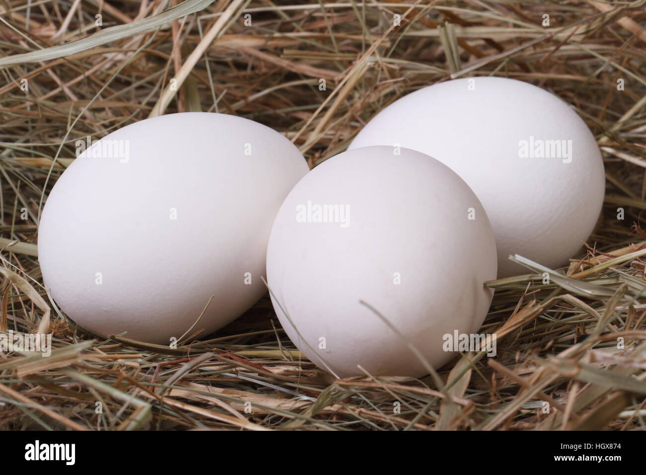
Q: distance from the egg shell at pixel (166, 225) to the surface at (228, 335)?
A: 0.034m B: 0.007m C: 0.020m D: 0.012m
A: A: 0.034m
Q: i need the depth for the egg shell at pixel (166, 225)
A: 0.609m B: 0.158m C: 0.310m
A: B: 0.158m
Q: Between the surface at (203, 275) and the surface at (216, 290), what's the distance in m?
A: 0.005m
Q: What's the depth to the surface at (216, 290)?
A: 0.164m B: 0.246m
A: A: 0.164m
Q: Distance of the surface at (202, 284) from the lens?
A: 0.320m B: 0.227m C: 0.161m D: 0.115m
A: C: 0.161m
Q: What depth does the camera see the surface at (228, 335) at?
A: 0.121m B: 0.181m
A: B: 0.181m
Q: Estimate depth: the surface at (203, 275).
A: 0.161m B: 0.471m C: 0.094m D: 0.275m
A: A: 0.161m
